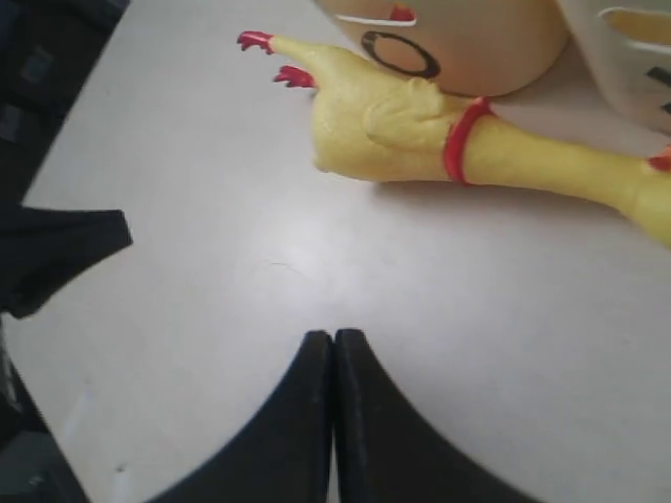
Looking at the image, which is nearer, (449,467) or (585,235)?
(449,467)

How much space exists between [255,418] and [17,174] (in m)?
1.828

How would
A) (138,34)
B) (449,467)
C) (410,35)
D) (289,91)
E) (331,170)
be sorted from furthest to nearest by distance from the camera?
(138,34) > (289,91) > (331,170) > (410,35) > (449,467)

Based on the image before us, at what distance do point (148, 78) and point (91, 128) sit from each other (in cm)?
12.7

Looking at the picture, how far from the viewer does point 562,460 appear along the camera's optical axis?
262 mm

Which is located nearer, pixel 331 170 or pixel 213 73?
pixel 331 170

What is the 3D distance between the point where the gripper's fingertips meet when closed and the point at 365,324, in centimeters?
24.1

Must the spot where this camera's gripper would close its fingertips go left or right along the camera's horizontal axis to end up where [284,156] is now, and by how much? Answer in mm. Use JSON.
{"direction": "left", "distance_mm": 46}

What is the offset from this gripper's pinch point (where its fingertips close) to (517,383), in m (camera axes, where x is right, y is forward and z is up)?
(0.100, 0.167, -0.051)

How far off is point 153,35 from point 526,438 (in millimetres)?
676

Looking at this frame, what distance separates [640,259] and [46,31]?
1823 mm

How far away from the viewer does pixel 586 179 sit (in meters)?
0.263

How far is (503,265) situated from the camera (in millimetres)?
313

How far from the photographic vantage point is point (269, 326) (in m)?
0.412

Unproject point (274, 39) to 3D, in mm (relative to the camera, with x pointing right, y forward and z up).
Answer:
(-45, 392, 144)

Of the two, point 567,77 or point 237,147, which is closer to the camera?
point 567,77

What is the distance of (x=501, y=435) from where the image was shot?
28.3 cm

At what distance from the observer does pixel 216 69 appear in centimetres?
58.6

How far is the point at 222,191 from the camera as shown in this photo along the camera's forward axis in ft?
1.662

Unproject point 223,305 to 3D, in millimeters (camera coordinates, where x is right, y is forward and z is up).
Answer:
(-96, 452, -67)

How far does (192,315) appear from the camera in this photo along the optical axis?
474 millimetres

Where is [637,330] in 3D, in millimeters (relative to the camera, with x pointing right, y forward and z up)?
(152, 261, -51)

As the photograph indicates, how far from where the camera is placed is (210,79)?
58.7cm

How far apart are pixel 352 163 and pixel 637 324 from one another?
0.183 m

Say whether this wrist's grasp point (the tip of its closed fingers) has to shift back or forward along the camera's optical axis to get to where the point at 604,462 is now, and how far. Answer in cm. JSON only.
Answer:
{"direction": "forward", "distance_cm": 13.1}

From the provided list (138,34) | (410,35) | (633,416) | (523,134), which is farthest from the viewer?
(138,34)

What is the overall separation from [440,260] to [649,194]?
128 millimetres
